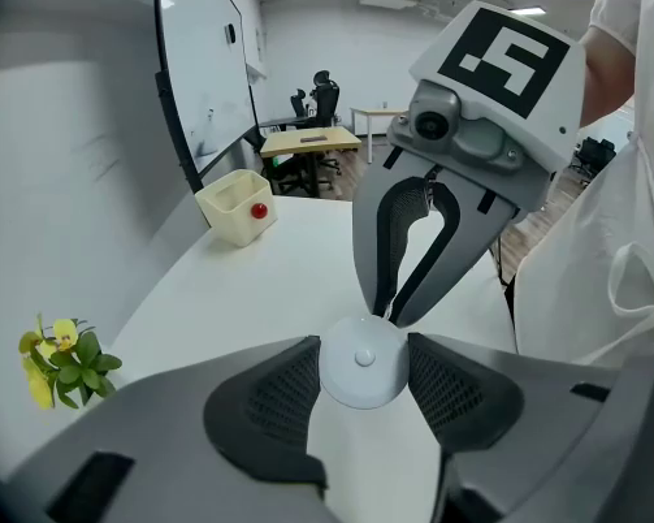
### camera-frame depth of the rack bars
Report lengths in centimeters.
can't see any rack bars

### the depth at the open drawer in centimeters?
not in the image

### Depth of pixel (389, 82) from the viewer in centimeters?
293.8

